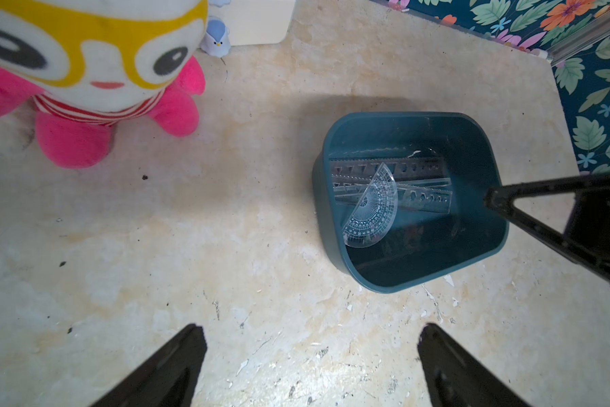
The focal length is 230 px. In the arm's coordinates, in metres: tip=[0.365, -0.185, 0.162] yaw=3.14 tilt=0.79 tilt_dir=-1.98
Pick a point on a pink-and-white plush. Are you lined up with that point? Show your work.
Pink-and-white plush: at (99, 70)
Where the gripper would land if lowered vertically: (262, 293)
Error right in the image ≈ -0.098 m
Error up in the image ≈ 0.107 m
Image right, in the arm's axes = (cos(yaw), sin(yaw)) = (cos(3.14), sin(3.14)) = (-1.000, 0.002)
Image up, in the arm's axes = (-sin(yaw), cos(yaw)) = (-0.002, -1.000)
Move = error right × image right + error up × image up = -0.098 × (-1.000, 0.002) + 0.107 × (-0.002, -1.000) = (0.098, -0.107) m
Goal = tip + move = (0.365, -0.185) + (0.098, -0.107) = (0.463, -0.292) m
Distance to move = √(0.098² + (-0.107)²) = 0.145 m
Lined up (within 0.02 m)? 0.145 ≥ 0.02, so no
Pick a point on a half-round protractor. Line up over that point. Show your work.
Half-round protractor: at (371, 212)
Where the gripper would land if lowered vertically: (262, 293)
Error right in the image ≈ 0.128 m
Error up in the image ≈ 0.084 m
Image right, in the arm's axes = (cos(yaw), sin(yaw)) = (cos(3.14), sin(3.14)) = (-1.000, 0.002)
Image up, in the arm's axes = (-sin(yaw), cos(yaw)) = (-0.002, -1.000)
Move = error right × image right + error up × image up = 0.128 × (-1.000, 0.002) + 0.084 × (-0.002, -1.000) = (-0.128, -0.084) m
Goal = tip + move = (0.365, -0.185) + (-0.128, -0.084) = (0.237, -0.269) m
Distance to move = √((-0.128)² + (-0.084)²) = 0.153 m
Lined up to begin with (within 0.02 m)? 0.153 ≥ 0.02, so no
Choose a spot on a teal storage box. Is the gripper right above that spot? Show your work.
Teal storage box: at (406, 279)
Where the gripper would land if lowered vertically: (262, 293)
Error right in the image ≈ 0.128 m
Error up in the image ≈ 0.011 m
Image right, in the arm's axes = (cos(yaw), sin(yaw)) = (cos(3.14), sin(3.14)) = (-1.000, 0.002)
Image up, in the arm's axes = (-sin(yaw), cos(yaw)) = (-0.002, -1.000)
Move = error right × image right + error up × image up = 0.128 × (-1.000, 0.002) + 0.011 × (-0.002, -1.000) = (-0.128, -0.011) m
Goal = tip + move = (0.365, -0.185) + (-0.128, -0.011) = (0.237, -0.196) m
Distance to move = √((-0.128)² + (-0.011)²) = 0.128 m
Lined up (within 0.02 m)? 0.128 ≥ 0.02, so no
